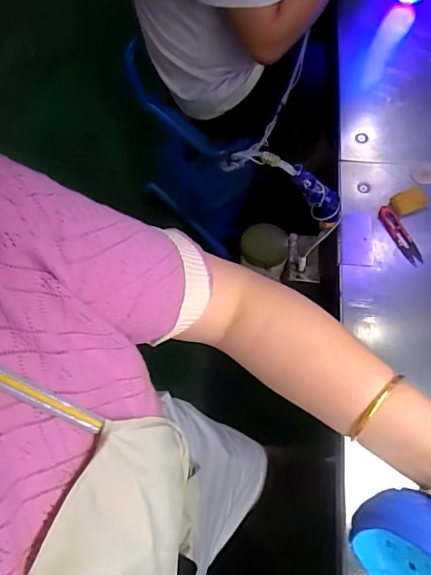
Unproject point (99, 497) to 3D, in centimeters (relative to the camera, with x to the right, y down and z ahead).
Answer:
(-6.1, 11.2, 25.6)

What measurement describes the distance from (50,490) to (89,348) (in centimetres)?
7.2

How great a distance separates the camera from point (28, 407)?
9.15 inches

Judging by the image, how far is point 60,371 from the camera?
240 mm

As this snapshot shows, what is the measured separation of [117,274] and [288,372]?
0.16 metres

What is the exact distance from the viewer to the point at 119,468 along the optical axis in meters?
0.27

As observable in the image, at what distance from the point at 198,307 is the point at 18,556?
0.17 m

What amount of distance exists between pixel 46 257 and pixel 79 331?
0.153 feet

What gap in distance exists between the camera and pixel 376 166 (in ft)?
2.45

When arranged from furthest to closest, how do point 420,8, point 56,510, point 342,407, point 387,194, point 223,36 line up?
point 420,8 > point 223,36 > point 387,194 > point 342,407 > point 56,510

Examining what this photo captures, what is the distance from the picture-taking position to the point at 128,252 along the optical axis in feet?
0.91

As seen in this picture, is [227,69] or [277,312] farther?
[227,69]

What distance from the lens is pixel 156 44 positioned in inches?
36.37

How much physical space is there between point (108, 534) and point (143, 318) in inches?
4.69

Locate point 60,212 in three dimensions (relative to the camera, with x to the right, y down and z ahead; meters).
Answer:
(-0.079, -0.039, 0.242)

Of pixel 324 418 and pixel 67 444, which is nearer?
pixel 67 444

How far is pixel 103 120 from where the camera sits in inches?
55.37

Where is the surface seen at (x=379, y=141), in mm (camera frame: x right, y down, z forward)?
(276, -245, 777)

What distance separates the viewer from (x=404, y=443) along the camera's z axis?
1.046 ft

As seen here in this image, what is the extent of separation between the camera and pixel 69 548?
23.9 cm

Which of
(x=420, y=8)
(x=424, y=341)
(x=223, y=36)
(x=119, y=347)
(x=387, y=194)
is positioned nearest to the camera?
(x=119, y=347)

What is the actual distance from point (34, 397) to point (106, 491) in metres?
0.07
